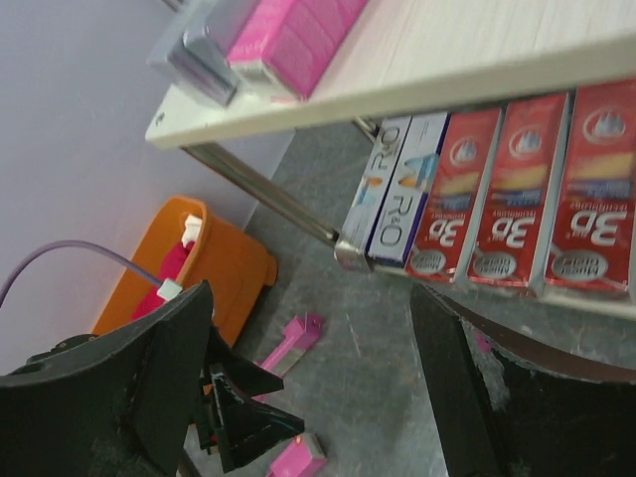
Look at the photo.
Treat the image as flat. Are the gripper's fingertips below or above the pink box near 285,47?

below

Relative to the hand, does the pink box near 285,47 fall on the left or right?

left

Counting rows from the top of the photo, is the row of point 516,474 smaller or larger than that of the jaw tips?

larger

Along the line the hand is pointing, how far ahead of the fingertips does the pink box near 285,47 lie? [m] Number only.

0.099

